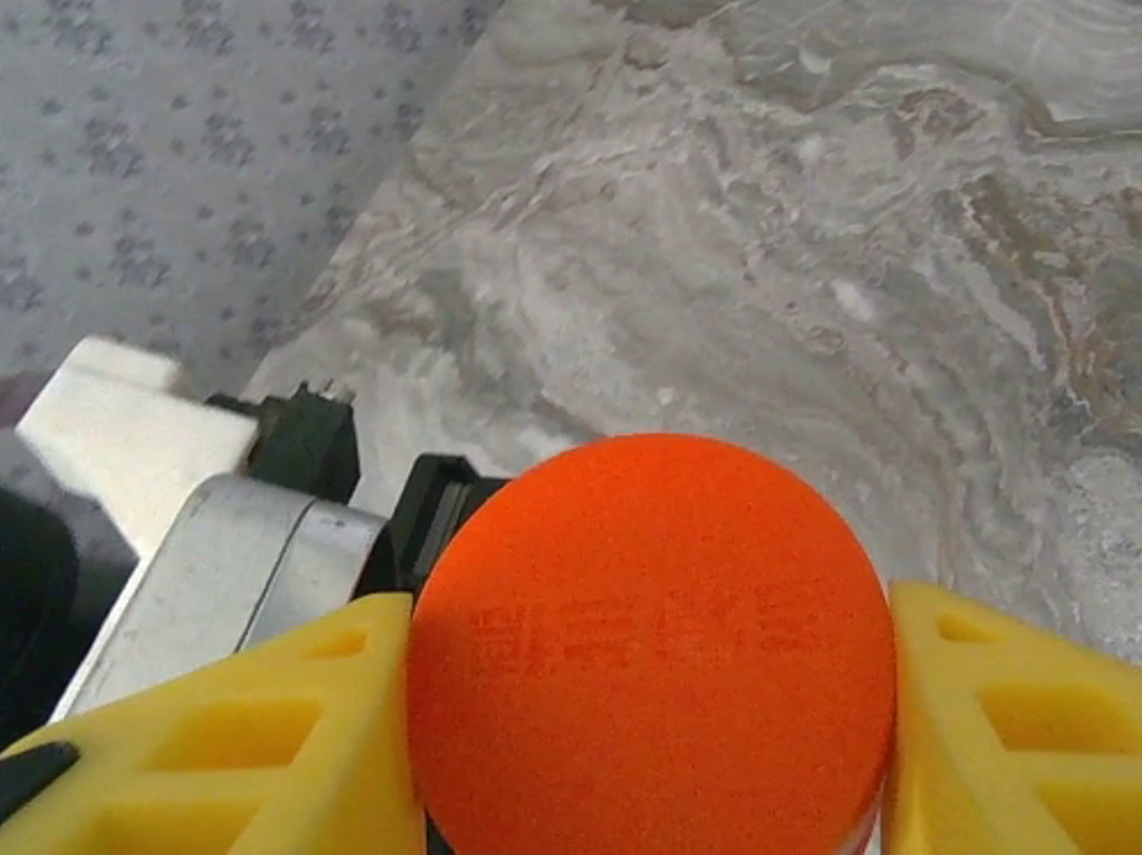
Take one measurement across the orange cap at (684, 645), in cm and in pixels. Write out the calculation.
Real size: about 4.3 cm
Endpoints: (411, 645), (893, 645)
Size in the image = 893 - 411 = 482 px
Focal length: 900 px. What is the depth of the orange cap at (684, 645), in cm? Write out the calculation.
Distance = focal length * real size / size in the image = 900 * 4.3 / 482 = 8.0 cm
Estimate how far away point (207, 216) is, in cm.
70.7
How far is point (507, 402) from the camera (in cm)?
55.3
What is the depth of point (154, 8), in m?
0.645
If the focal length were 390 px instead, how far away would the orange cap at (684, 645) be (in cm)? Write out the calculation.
Distance = focal length * real size / size in the image = 390 * 4.3 / 482 = 3.5 cm
